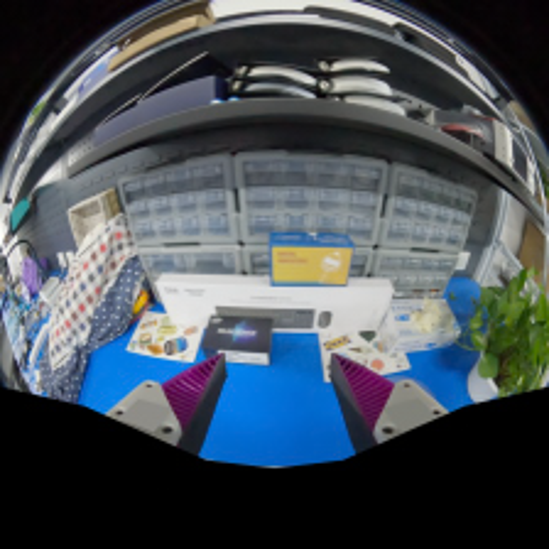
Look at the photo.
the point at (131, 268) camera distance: 482 millimetres
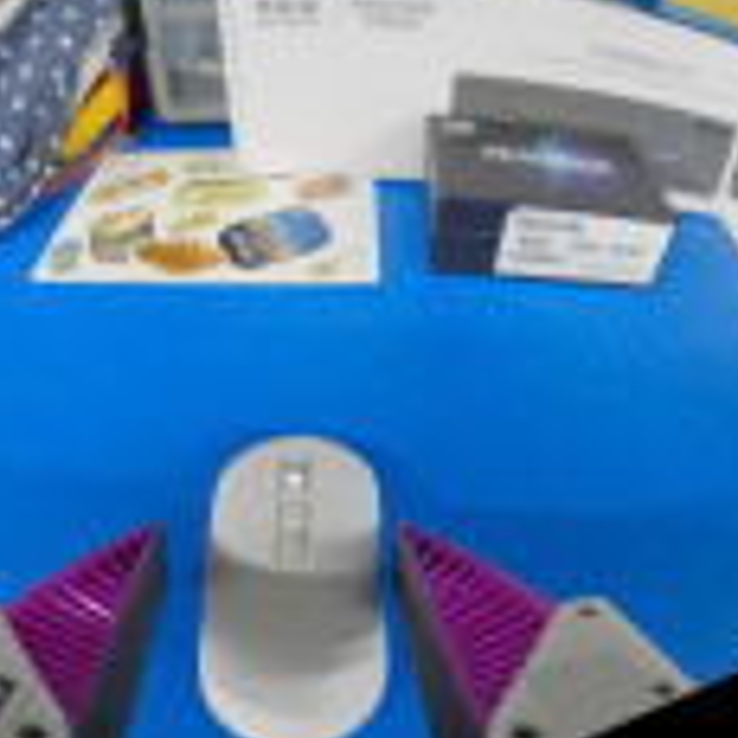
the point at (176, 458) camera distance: 228 millimetres
